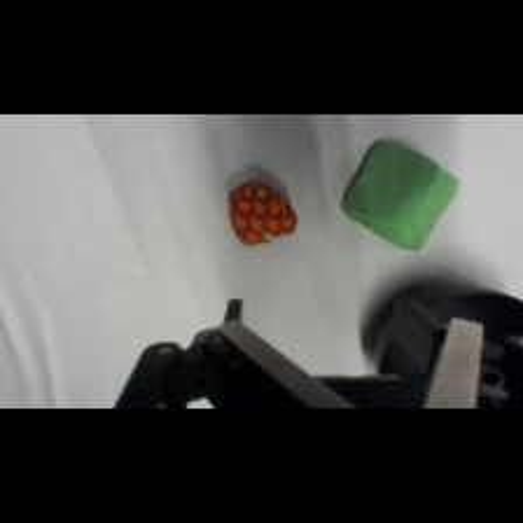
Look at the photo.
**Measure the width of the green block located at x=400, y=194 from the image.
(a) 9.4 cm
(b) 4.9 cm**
a

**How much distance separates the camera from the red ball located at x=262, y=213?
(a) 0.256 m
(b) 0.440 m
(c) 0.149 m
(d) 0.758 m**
a

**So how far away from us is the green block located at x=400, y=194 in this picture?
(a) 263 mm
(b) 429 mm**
a

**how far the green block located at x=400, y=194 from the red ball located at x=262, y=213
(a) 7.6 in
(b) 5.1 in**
b

